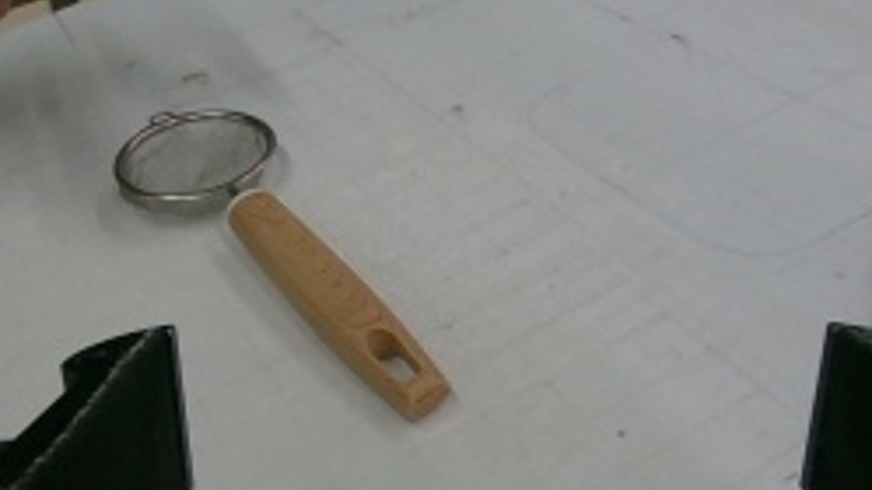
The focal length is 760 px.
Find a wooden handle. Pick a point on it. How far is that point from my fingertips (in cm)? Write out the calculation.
Where the fingertips would meet: at (475, 379), depth ≈ 11.2 cm
Wooden handle: at (358, 327), depth ≈ 23.5 cm
Forward = object depth − fingertip depth = 23.5 − 11.2 = 12.3 cm
Right of the fingertips ≈ -2.6 cm
Down from the fingertips ≈ -0.9 cm
Total distance = √(forward² + right² + down²) = √(12.3² + (-2.6)² + (-0.9)²) = 12.6 cm
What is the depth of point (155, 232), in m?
0.314
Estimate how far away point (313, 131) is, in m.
0.355
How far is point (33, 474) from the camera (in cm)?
6.7
